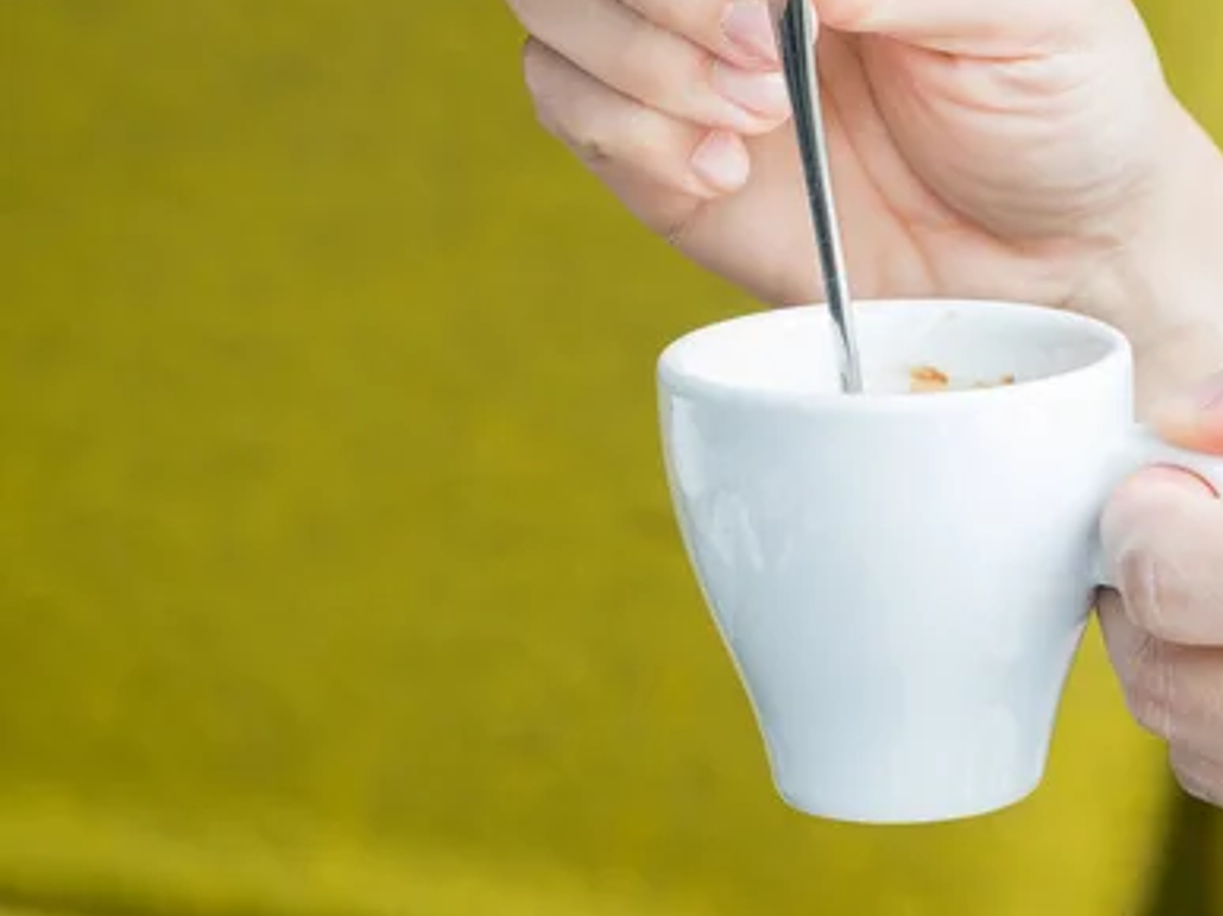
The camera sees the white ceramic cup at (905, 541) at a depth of 20.0 in.
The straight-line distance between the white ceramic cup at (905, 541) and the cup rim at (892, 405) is 0.8 in.
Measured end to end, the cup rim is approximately 2.5 in.
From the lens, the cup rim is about 19.7 in away.
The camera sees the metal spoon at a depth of 21.5 in.
